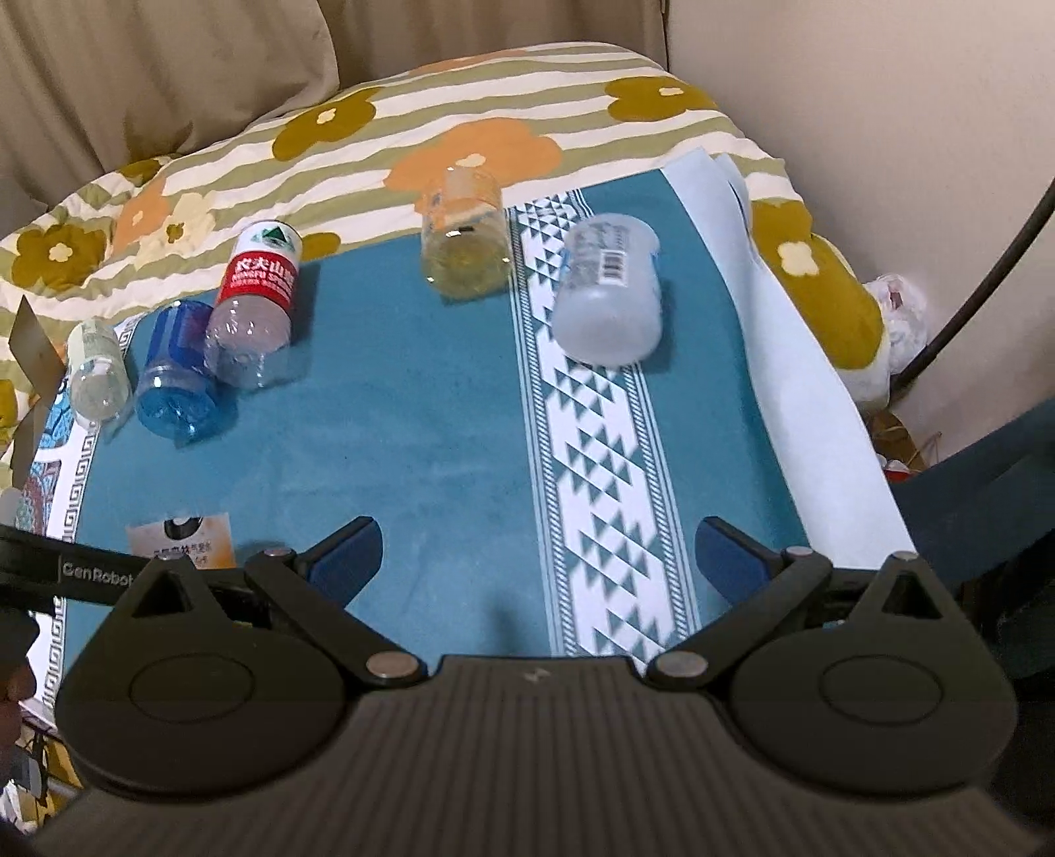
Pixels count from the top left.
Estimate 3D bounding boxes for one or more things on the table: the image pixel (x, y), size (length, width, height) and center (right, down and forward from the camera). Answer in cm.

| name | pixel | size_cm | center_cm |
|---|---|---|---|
| white plastic bottle | [607, 312] | [7.2, 5.7, 5.8] | [4.6, -7.5, 27.0] |

